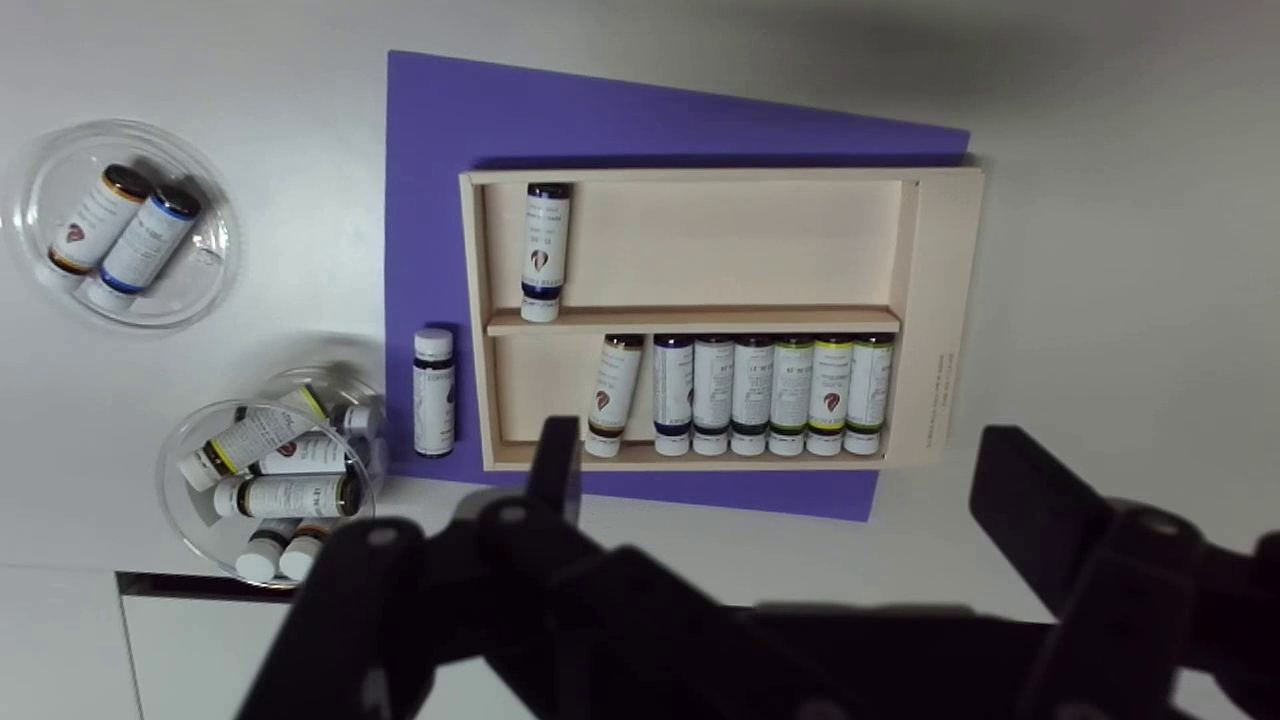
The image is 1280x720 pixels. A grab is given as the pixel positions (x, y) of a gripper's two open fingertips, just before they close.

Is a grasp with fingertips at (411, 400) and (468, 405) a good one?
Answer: Yes

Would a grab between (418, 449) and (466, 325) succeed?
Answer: No

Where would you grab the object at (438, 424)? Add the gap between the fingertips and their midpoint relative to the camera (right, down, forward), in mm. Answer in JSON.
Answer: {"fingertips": [[409, 390], [468, 388]], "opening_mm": 36, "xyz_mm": [-127, 16, 454]}

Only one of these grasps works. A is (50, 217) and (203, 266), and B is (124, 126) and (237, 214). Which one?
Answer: A

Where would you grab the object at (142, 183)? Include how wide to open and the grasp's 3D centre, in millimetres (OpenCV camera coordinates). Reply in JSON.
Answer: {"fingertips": [[73, 196], [184, 280]], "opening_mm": 69, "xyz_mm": [-291, -71, 416]}

